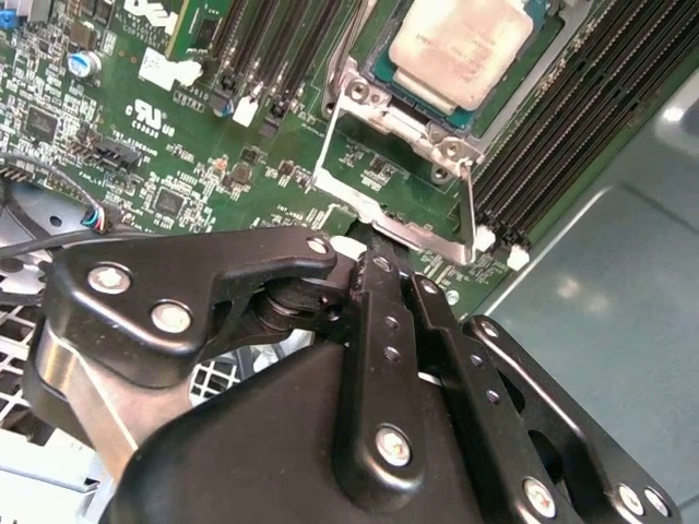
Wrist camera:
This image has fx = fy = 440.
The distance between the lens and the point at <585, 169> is 19.3 cm.
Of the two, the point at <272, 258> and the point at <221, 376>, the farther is the point at <221, 376>.
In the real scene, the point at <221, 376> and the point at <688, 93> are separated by 25.2 cm, point to point.
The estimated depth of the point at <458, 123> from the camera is 17.7 cm.
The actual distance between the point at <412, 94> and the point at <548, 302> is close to 10.9 cm.
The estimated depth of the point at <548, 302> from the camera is 19.3 cm.
